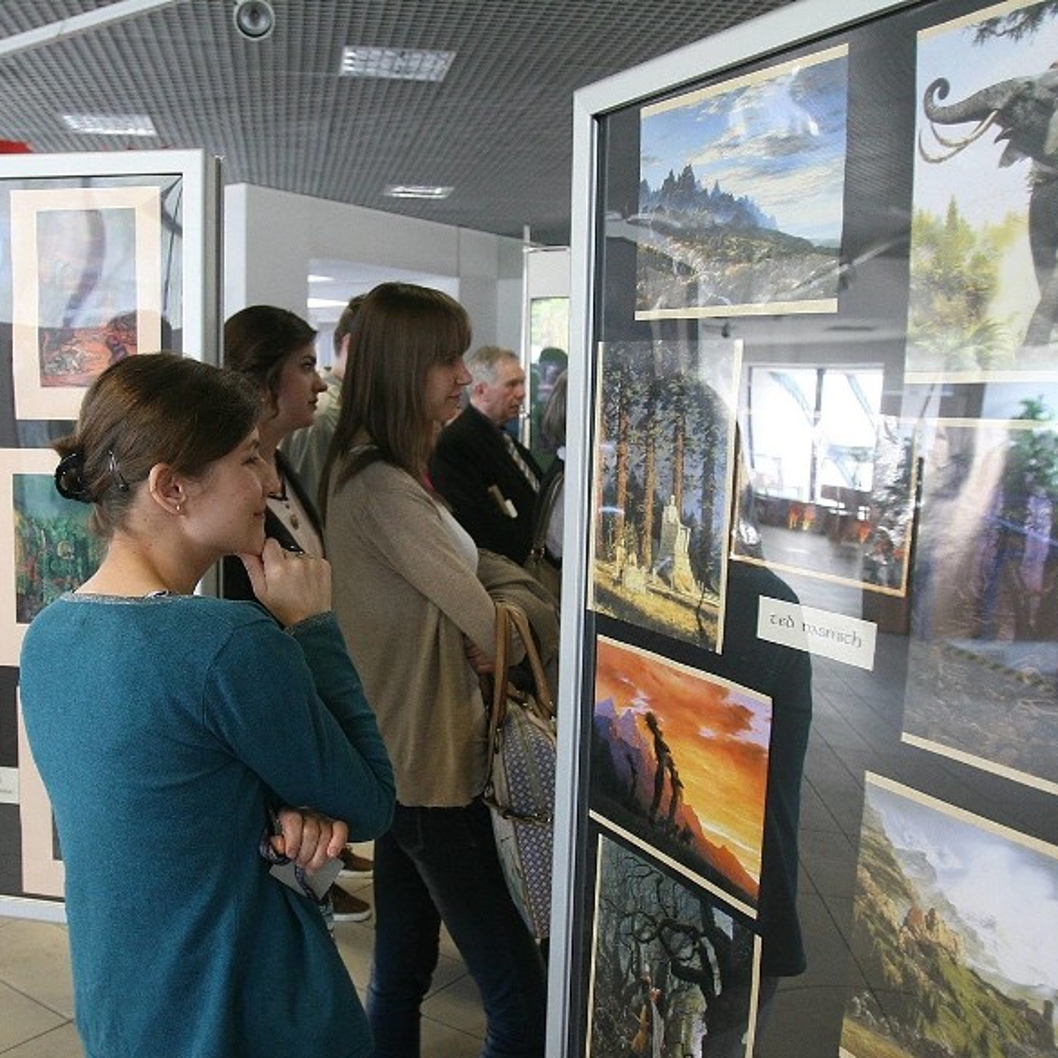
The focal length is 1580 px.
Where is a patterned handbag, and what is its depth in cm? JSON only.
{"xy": [521, 774], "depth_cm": 234.5}
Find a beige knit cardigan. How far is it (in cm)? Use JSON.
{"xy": [411, 630], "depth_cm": 241.7}
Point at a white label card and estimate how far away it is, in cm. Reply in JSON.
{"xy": [818, 632], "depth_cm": 168.6}
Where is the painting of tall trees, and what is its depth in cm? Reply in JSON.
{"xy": [662, 485], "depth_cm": 187.8}
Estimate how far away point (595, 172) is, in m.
1.95
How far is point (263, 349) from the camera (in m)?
2.64
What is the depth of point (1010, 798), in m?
1.51
